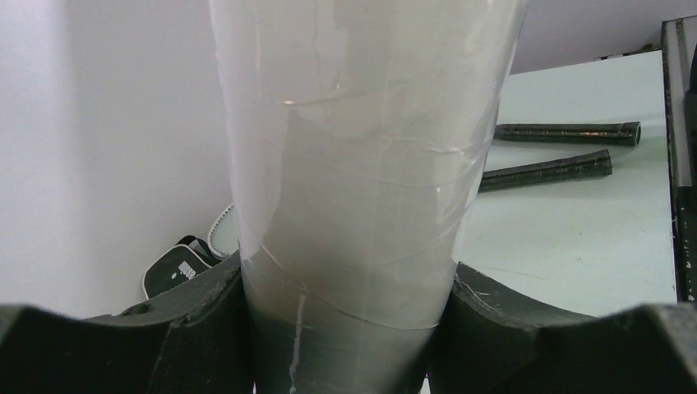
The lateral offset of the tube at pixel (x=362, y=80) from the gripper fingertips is 0.004 m to the right.
